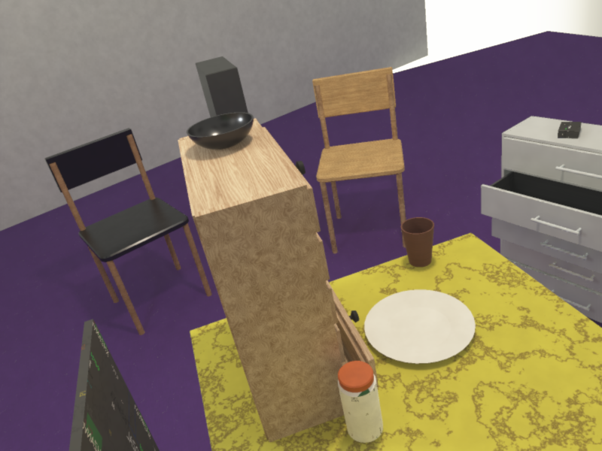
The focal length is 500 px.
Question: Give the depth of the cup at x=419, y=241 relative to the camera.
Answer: 124.1 centimetres

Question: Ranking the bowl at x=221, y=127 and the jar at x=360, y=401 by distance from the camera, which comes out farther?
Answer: The bowl

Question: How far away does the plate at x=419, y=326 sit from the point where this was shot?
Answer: 109.9 centimetres

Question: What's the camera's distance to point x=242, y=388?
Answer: 104.3 centimetres

